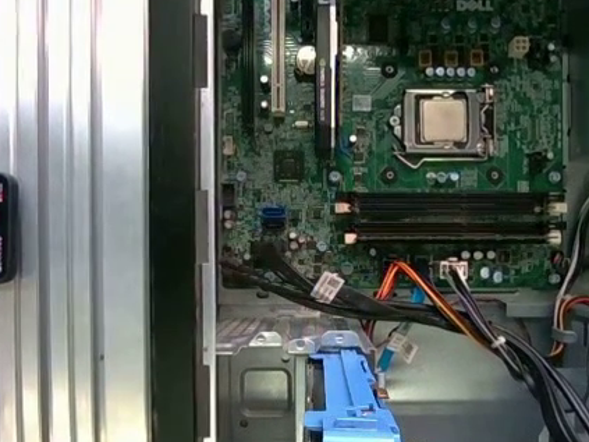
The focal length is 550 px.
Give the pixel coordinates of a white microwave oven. not found
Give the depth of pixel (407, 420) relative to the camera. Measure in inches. 15.7 inches
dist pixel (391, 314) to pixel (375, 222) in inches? 3.0 inches
